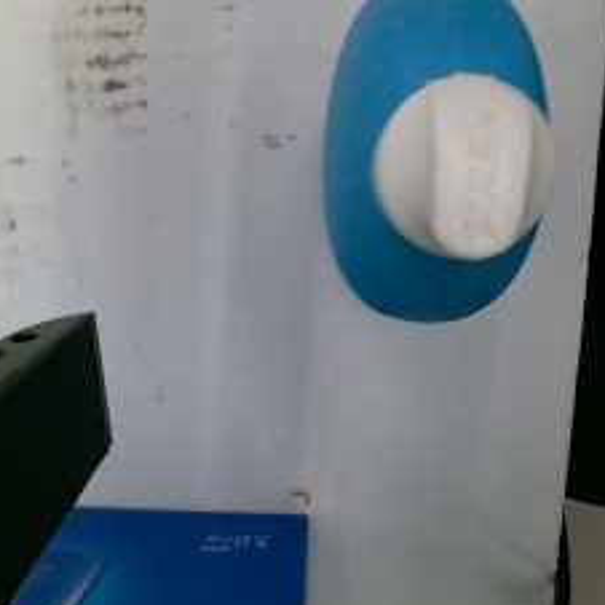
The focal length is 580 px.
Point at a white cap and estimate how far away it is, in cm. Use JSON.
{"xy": [464, 148], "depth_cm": 9.8}
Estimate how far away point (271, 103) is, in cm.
28.0
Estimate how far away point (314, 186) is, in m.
0.29
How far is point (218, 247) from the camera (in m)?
0.29
